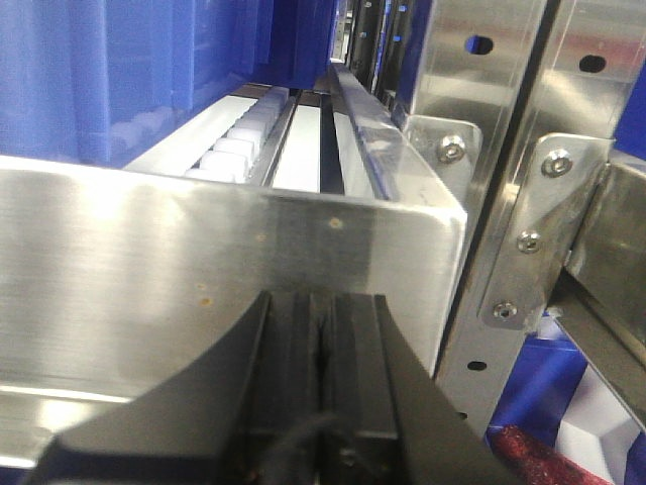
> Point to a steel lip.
(152, 263)
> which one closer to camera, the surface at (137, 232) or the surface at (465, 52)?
the surface at (137, 232)
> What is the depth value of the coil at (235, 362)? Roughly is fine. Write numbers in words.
coil not visible
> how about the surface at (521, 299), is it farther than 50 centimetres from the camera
no
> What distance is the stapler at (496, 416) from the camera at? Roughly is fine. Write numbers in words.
can't see any stapler
